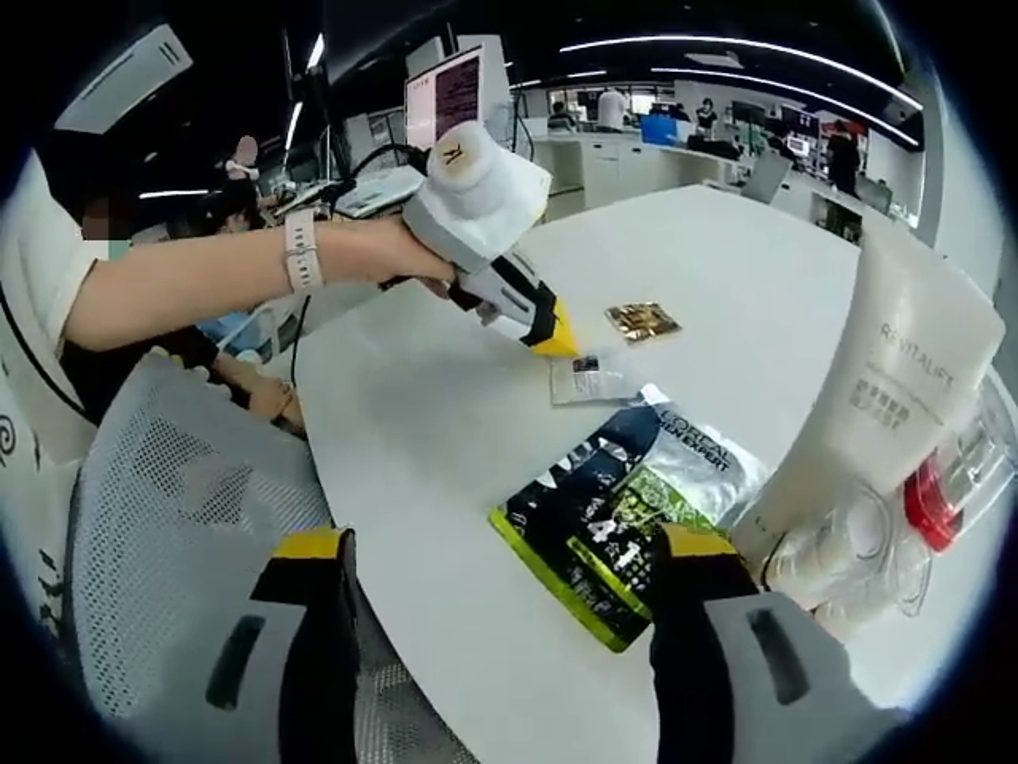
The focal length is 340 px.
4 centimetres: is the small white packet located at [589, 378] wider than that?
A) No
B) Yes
B)
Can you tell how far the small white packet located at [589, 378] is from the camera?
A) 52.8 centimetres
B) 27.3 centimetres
B)
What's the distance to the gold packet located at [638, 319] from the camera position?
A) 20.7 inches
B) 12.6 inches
B)
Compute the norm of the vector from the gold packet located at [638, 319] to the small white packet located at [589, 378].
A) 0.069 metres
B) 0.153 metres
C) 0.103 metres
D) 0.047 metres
C)
